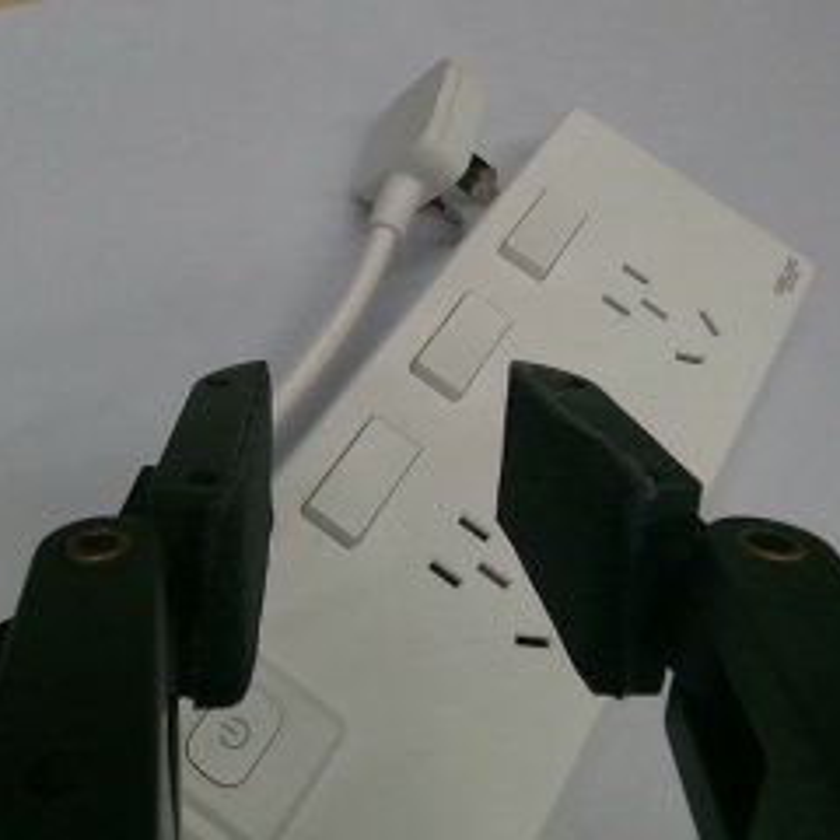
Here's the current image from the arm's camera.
### hey which is further back, the rocker switch at x=358, y=481 or the round power button at x=239, y=736
the rocker switch

### teleop here, will the rocker switch at x=358, y=481 fit between the pads at 0.032 m open?
yes

### Guess the length of the rocker switch at x=358, y=481.
about 0.03 m

